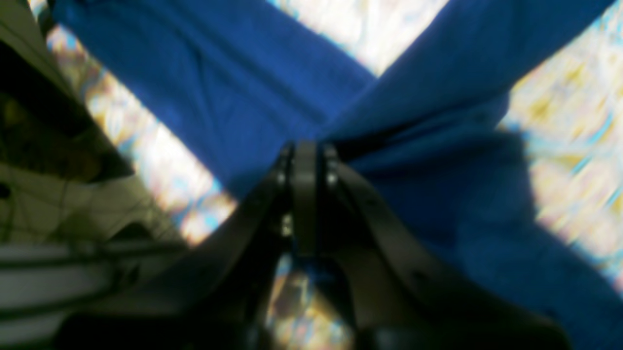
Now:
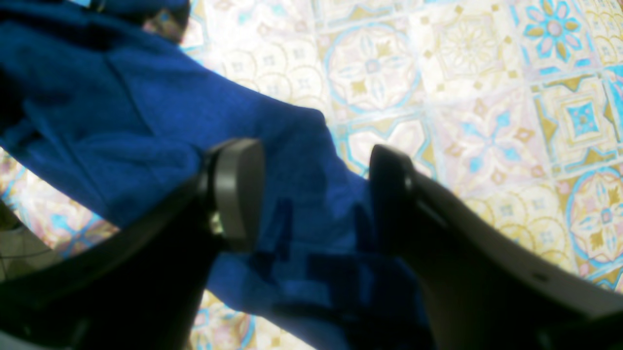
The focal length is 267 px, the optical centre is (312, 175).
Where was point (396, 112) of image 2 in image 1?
[588, 144]
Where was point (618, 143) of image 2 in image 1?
out of view
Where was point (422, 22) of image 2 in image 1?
out of view
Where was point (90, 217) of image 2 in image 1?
[210, 186]
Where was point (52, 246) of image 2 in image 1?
[166, 206]
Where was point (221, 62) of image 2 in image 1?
[379, 53]
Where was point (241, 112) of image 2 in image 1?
[409, 105]
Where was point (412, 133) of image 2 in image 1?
[607, 175]
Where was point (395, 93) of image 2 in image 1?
[589, 121]
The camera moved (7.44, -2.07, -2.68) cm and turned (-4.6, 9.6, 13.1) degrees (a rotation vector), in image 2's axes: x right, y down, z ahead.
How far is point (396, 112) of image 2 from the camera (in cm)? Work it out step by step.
Match in image 1: (588, 144)
Lens distortion: small
Corrected for the turn = (588, 144) rotated by (4.6, -9.6, -13.1) degrees = (499, 78)
Shift in x = 499 − 396 = 103 px
Pixels from centre = 499 − 312 = 187 px
Depth = (focal length × move right − pixels from centre × move ahead) / shift = (267 × 7.44 − 187 × (-2.68)) / 103 = (1986.48 − (-501.16)) / 103 = 2487.64 / 103 = 24.2 cm
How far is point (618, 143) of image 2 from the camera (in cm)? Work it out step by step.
Match in image 1: out of view, so can't triangulate
Estimated depth ≈ 23.5 cm
